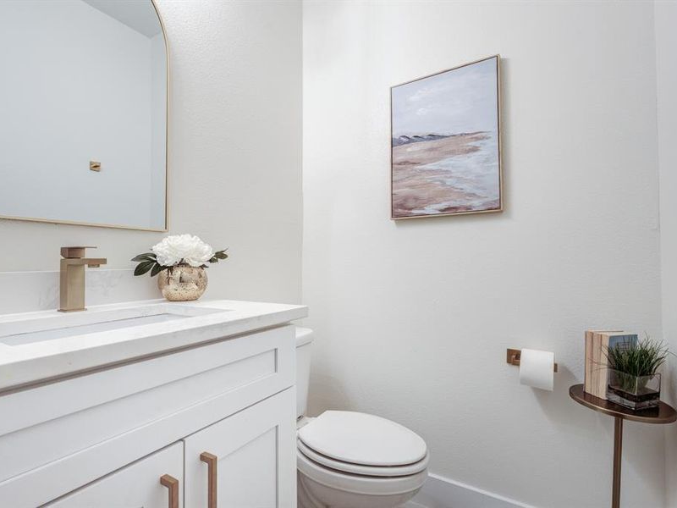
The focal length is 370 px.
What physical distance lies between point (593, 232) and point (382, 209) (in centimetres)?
80

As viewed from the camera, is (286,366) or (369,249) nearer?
(286,366)

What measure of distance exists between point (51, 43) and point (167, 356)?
3.05ft

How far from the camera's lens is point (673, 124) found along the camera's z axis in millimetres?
1065

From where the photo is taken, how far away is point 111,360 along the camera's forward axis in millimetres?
574

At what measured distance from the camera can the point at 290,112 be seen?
185 cm

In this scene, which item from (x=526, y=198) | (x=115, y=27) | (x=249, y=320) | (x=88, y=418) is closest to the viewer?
(x=88, y=418)

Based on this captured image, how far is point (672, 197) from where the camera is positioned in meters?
1.08

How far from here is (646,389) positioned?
106cm

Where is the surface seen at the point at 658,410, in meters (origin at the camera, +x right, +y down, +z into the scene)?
(0.88, 0.43, 1.04)

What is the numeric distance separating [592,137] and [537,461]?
1.14m

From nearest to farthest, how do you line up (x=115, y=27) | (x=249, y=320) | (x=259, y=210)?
(x=249, y=320) → (x=115, y=27) → (x=259, y=210)

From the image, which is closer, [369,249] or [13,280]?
[13,280]

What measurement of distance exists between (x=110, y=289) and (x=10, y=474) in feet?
2.21

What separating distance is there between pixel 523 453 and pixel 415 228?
3.07 feet

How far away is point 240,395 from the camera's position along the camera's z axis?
81cm

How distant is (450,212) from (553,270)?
1.39ft

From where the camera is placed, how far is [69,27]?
1.03 m

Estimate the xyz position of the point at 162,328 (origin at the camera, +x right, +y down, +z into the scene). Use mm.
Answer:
(-329, 139, 696)

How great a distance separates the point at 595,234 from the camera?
1263 millimetres

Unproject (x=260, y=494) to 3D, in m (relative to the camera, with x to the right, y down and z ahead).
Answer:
(-0.18, 0.56, 0.87)

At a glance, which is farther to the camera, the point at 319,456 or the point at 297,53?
the point at 297,53

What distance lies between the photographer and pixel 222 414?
771 millimetres
